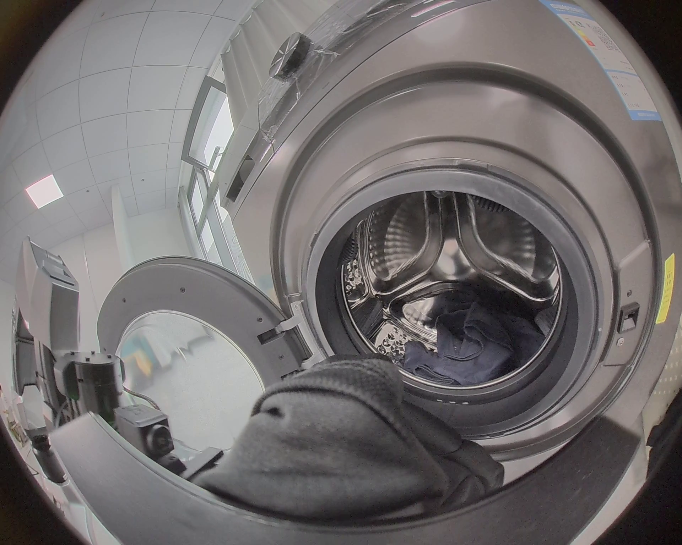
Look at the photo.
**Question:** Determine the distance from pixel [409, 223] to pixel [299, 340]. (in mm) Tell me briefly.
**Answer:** The distance of pixel [409, 223] from pixel [299, 340] is about 355 mm.

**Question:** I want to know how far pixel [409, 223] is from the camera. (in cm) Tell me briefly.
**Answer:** Pixel [409, 223] has a depth from the camera of 42.3 cm.

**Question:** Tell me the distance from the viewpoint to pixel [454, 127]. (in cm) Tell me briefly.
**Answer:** The camera sees pixel [454, 127] at a depth of 9.3 cm.

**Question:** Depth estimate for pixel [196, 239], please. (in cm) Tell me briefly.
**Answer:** The distance between the lens and pixel [196, 239] is 293.7 cm.

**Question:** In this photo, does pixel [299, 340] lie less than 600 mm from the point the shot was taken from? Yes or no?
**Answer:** Yes.

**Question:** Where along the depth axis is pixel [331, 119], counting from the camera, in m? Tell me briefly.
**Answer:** The depth of pixel [331, 119] is 0.135 m.

